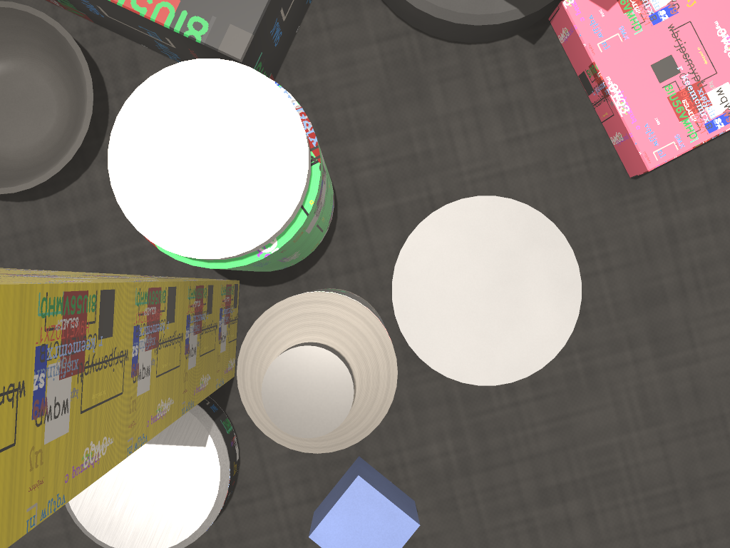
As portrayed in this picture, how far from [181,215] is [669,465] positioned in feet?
0.97

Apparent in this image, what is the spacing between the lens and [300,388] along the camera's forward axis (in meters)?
0.24

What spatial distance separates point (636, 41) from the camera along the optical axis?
37.2cm

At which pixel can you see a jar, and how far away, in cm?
[220,168], 25.1 cm

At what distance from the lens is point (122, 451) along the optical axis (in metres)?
0.21

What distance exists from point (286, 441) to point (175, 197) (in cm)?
10.1

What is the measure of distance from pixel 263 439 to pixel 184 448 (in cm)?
4.9

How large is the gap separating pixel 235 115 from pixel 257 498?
228 mm

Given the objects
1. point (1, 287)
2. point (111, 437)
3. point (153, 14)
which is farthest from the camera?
point (153, 14)

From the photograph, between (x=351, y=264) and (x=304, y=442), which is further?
(x=351, y=264)

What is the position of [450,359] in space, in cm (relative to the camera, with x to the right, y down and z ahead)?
(4.6, 4.5, 39.3)

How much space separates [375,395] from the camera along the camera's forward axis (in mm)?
274

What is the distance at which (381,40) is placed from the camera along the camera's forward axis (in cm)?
39.8

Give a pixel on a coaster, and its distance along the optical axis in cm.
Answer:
(486, 290), 39.4 cm

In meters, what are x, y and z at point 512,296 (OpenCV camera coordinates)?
(0.079, 0.012, 0.394)

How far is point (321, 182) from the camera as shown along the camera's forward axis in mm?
280

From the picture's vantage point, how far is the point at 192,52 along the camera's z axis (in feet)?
1.16

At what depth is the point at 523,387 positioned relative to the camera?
39.7 centimetres

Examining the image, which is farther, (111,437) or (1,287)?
(111,437)
